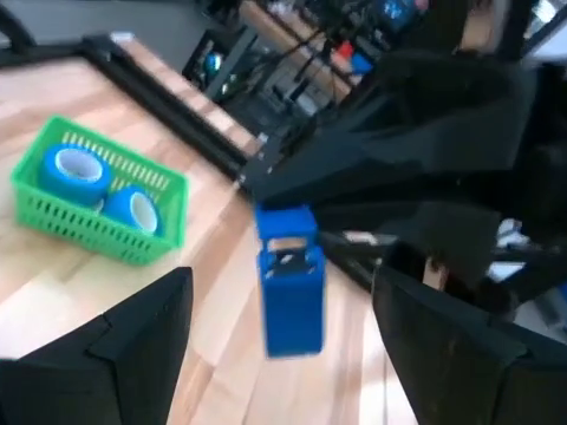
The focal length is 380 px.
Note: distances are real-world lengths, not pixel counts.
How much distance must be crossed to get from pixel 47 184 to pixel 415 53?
312 millimetres

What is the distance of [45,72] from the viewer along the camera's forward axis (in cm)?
48.0

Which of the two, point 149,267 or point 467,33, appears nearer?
point 467,33

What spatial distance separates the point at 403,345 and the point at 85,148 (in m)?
0.362

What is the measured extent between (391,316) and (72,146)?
0.353m

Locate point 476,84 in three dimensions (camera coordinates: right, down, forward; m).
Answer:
(0.057, -0.038, 0.119)

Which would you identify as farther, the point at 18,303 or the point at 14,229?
the point at 14,229

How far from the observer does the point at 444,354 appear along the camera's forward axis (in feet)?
0.252

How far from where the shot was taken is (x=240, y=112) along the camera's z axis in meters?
2.558

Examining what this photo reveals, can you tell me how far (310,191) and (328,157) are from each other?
1.3 centimetres

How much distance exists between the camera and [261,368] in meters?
0.391

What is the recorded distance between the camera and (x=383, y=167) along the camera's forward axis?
0.120 metres

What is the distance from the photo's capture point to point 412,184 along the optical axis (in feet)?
0.449

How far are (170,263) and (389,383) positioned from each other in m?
0.329

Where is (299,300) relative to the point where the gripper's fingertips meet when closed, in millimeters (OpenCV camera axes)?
(4, 4, -4)

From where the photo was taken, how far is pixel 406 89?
0.463 ft

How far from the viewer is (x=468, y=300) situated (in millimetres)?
168

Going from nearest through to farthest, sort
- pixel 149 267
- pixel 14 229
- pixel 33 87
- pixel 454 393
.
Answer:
pixel 454 393, pixel 14 229, pixel 149 267, pixel 33 87

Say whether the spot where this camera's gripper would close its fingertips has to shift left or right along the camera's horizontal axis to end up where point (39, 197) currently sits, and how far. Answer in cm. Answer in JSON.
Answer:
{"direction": "left", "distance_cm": 19.8}

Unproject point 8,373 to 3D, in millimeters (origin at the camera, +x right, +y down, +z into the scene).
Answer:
(-26, 15, 34)

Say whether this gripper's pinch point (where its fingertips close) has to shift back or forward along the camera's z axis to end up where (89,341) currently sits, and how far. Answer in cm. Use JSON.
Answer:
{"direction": "back", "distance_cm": 5.0}

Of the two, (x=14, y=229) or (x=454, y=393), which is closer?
(x=454, y=393)

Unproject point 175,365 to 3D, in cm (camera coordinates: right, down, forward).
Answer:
(-2.5, 3.6, 8.7)

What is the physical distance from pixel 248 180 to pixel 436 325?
0.526 m

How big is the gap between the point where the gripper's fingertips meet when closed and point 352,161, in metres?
0.042

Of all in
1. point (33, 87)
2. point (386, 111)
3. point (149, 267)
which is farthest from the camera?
point (33, 87)

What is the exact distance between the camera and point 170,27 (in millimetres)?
3398
